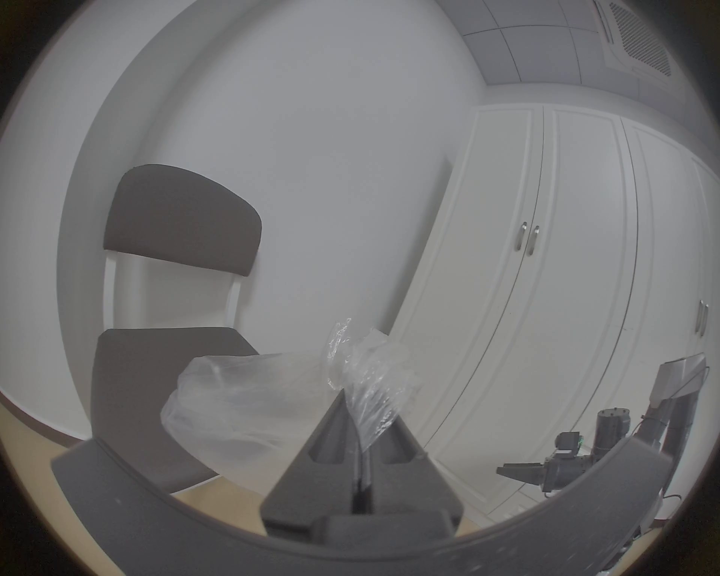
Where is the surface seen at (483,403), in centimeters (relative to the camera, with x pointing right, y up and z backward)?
(42.6, -39.6, -53.8)

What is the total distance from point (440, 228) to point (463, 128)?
38.42 inches

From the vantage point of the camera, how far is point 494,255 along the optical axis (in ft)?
2.00

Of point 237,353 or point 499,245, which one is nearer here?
point 237,353

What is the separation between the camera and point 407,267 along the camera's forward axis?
44.20 inches

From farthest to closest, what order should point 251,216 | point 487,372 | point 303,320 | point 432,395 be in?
point 303,320, point 432,395, point 487,372, point 251,216

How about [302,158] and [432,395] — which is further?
[432,395]

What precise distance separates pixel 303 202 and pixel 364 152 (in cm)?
34.3

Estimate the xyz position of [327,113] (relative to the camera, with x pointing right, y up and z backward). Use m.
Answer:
(-0.117, 0.640, -0.554)

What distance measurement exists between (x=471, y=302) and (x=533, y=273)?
0.785ft

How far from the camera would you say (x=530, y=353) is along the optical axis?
18.55 inches

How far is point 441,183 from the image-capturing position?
1.07m

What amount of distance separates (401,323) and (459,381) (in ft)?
1.12

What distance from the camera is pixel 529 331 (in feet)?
1.60

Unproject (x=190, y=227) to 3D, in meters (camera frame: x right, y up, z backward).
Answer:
(-0.381, 0.137, -0.339)

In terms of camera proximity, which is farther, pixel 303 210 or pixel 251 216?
pixel 303 210

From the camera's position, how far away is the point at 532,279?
0.51 meters

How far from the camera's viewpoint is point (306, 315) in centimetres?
81.2

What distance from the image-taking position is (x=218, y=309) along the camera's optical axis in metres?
0.57

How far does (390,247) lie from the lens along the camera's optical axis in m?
0.99

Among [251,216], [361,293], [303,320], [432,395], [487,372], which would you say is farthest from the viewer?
[361,293]

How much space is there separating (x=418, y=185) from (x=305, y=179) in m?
0.64

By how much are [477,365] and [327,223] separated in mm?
761
